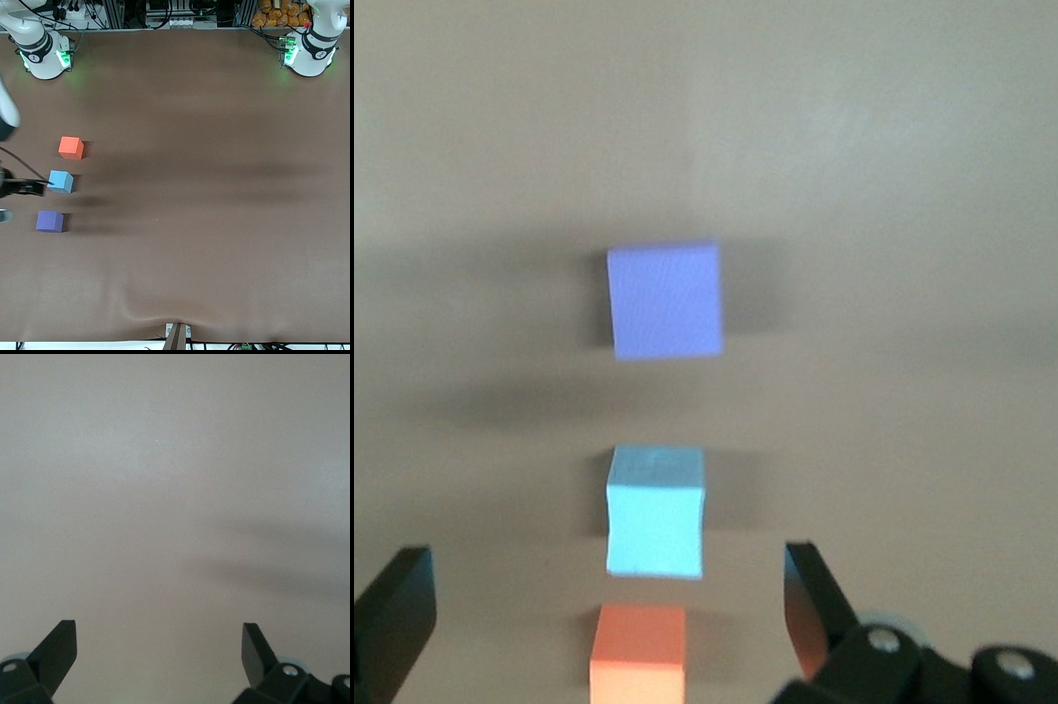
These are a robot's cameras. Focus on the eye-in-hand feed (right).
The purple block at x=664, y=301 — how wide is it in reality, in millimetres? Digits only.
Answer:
62
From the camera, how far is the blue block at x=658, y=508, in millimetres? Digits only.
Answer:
359
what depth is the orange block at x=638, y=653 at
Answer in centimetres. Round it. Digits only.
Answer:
40
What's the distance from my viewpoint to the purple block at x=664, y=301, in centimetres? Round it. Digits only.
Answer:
33
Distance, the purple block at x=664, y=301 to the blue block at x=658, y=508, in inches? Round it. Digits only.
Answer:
5
